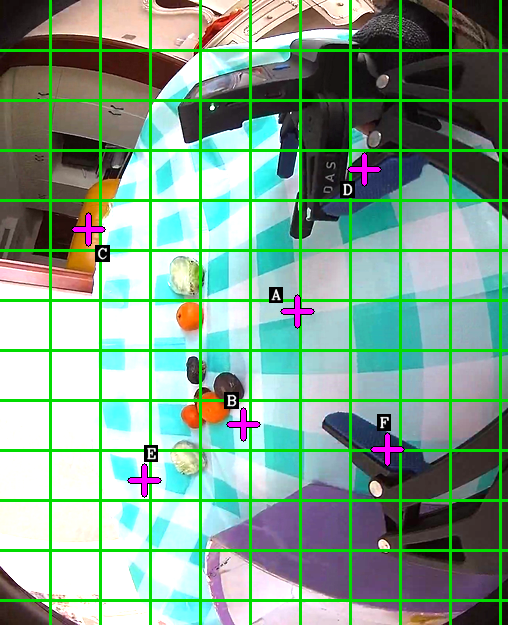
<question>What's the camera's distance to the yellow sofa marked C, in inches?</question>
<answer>43.4</answer>
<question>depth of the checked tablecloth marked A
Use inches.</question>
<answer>9.3</answer>
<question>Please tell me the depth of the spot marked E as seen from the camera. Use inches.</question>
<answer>13.0</answer>
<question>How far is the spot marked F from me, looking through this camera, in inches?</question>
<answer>2.7</answer>
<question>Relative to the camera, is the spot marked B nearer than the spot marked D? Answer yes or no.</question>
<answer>No.</answer>
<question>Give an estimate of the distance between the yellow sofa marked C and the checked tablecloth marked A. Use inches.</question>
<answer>56.5</answer>
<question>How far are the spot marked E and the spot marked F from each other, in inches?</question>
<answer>17.7</answer>
